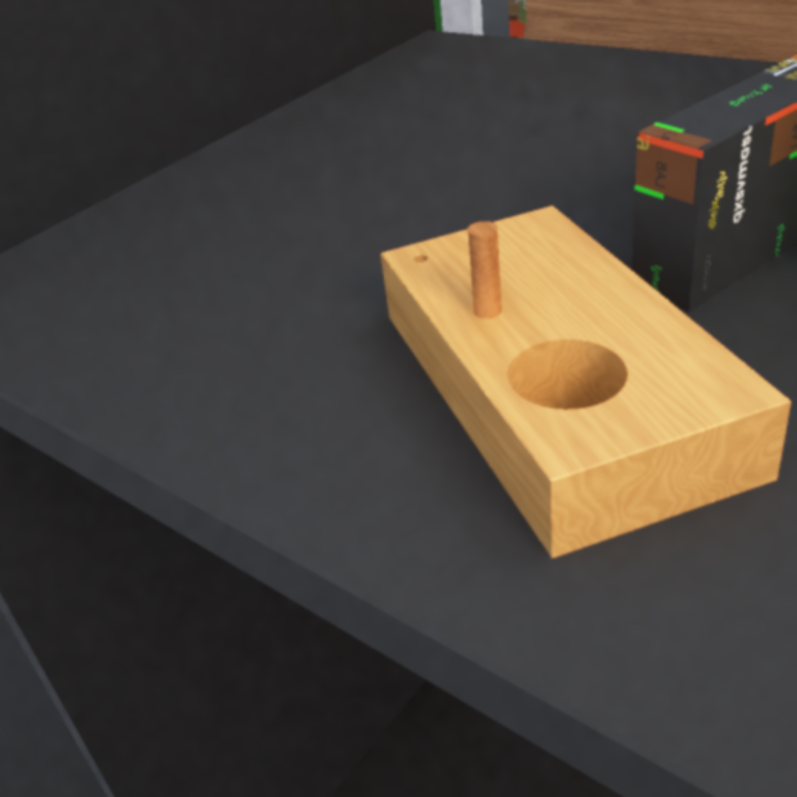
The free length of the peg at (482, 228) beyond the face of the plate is 0.038 meters.
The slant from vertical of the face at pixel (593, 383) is 0°.
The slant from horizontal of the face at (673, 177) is 90°.
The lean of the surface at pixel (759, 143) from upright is 0°.
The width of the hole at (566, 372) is 0.043 meters.
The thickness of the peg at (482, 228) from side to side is 0.011 meters.
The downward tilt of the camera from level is 37°.
